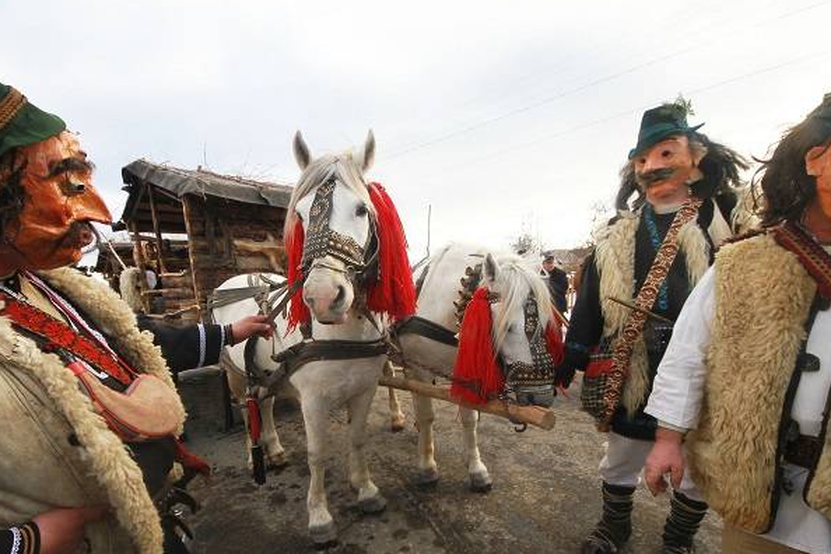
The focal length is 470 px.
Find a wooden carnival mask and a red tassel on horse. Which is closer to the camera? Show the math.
Wooden carnival mask: pixel (56, 203), depth ≈ 101.7 cm
Red tassel on horse: pixel (391, 260), depth ≈ 187.5 cm
Comparison: 101.7 < 187.5
Closer to the camera: wooden carnival mask
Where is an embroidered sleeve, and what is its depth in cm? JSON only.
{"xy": [686, 361], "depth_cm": 130.8}
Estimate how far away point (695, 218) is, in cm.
168.0
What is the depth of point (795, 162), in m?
1.200
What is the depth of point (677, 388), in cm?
130.8
